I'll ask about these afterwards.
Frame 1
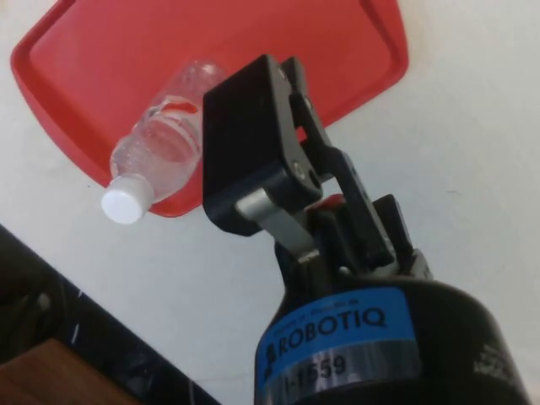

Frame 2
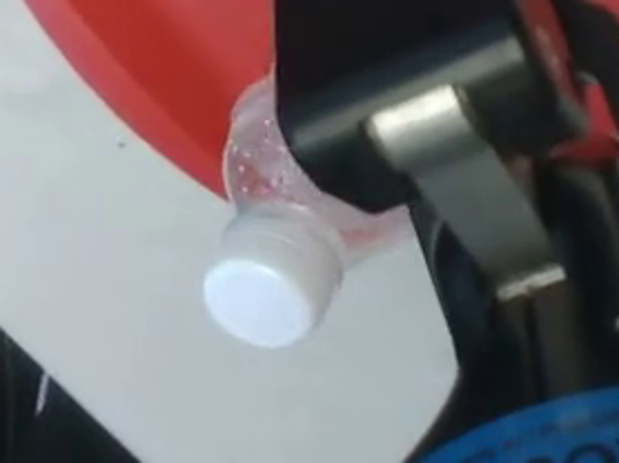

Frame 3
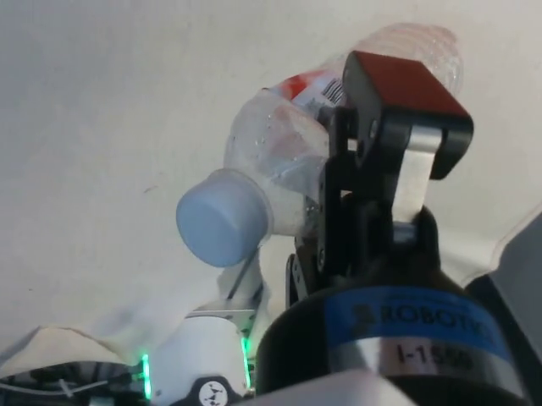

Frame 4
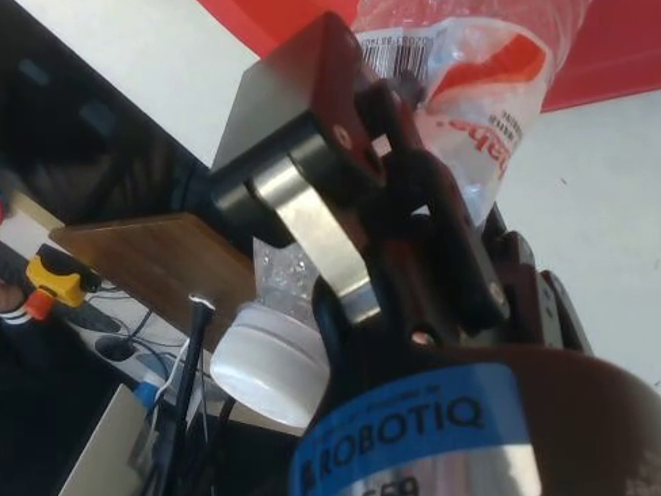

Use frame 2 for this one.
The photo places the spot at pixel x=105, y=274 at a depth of 71.0 cm.
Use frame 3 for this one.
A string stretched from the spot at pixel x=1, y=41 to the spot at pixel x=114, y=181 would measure 17.0 cm.
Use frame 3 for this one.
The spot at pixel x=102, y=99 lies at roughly 44.8 cm from the camera.
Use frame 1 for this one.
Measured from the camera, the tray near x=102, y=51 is 54.3 cm away.
